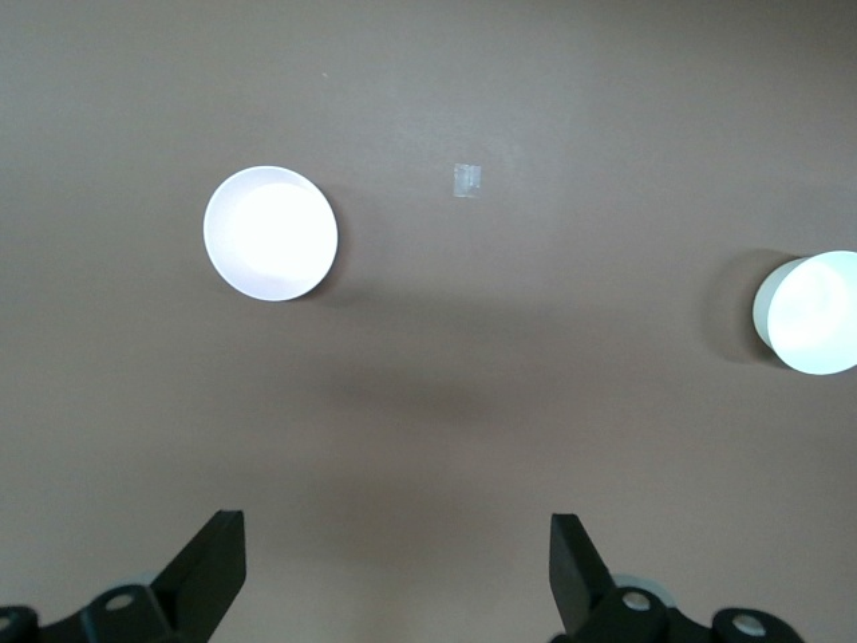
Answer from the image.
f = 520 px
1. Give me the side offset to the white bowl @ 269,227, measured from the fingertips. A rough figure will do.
Left 6 inches
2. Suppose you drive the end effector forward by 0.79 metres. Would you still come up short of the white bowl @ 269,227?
No
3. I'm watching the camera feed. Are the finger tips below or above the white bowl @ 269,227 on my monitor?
Below
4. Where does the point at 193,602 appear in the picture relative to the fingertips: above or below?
Below
